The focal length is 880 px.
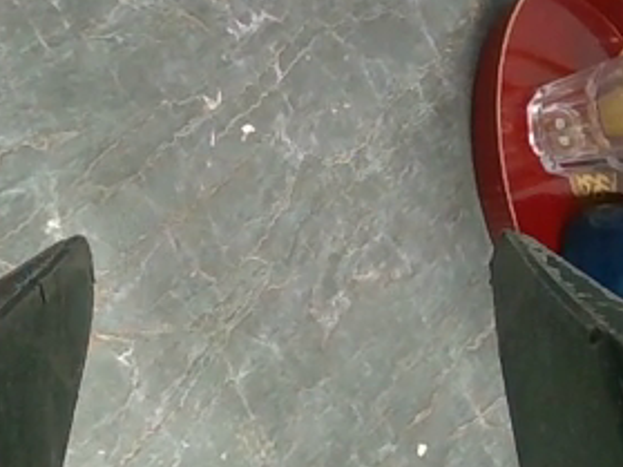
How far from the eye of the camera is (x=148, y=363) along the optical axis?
0.387m

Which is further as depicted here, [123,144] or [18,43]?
[123,144]

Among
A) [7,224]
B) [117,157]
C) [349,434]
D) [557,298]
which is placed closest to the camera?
[557,298]

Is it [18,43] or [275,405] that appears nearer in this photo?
[18,43]

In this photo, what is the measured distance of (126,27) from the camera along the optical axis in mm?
396

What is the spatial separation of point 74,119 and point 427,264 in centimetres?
23.6

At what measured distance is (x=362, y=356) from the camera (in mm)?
476

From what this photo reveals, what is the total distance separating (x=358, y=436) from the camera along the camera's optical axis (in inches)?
18.39

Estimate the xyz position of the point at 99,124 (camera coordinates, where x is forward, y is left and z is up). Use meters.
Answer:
(0.382, 0.093, 0.048)

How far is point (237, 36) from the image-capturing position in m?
0.441

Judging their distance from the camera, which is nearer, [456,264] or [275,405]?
[275,405]

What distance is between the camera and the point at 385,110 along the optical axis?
0.512 metres

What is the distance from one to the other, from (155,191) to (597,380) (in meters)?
0.320

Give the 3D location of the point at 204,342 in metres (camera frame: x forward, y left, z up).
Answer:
(0.408, 0.049, -0.049)

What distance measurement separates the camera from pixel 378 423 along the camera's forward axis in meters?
0.479

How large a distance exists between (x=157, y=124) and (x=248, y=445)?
15.5cm

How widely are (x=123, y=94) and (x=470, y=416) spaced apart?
0.283m

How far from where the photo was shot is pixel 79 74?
1.237 feet

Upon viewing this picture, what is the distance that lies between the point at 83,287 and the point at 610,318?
84 millimetres

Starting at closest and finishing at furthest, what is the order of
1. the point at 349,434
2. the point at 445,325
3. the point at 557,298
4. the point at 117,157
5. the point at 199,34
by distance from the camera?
the point at 557,298 → the point at 117,157 → the point at 199,34 → the point at 349,434 → the point at 445,325

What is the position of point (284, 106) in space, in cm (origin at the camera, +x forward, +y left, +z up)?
(45.8, 1.4, 6.7)

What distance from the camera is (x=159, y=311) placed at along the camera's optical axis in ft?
1.292

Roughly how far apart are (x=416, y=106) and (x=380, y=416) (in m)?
0.184
